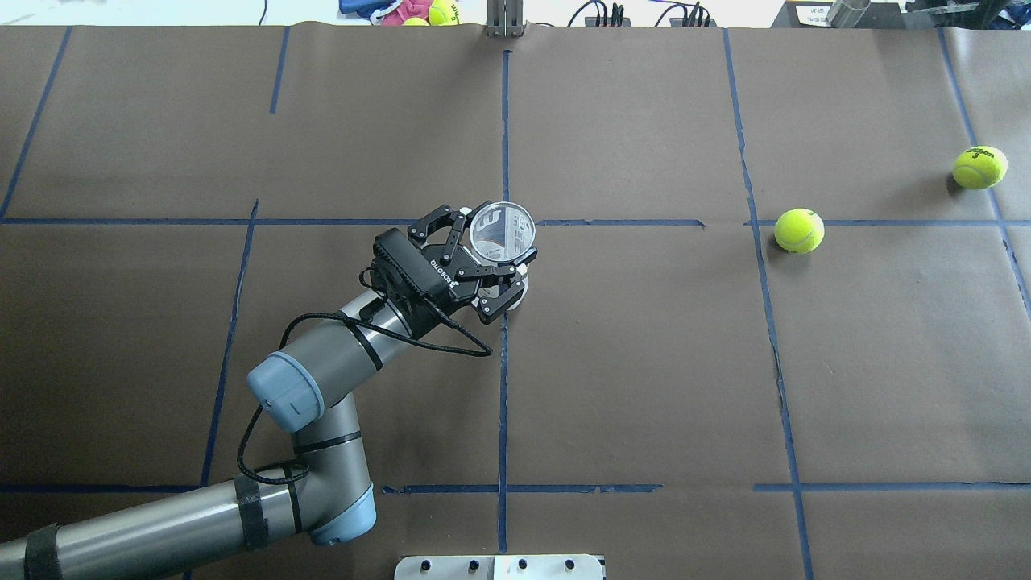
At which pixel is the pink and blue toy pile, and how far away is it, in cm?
(380, 13), 116.6 cm
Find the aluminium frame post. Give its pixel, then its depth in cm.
(503, 17), 99.0 cm
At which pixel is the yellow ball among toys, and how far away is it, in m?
(441, 13), 1.115 m
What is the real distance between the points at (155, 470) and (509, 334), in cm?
51.3
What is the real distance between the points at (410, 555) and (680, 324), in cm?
49.2
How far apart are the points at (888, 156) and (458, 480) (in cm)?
87.0
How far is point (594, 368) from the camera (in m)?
0.818
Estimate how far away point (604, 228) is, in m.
0.894
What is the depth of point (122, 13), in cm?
118.4
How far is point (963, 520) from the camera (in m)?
0.749
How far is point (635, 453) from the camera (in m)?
0.776
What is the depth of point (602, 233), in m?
0.892
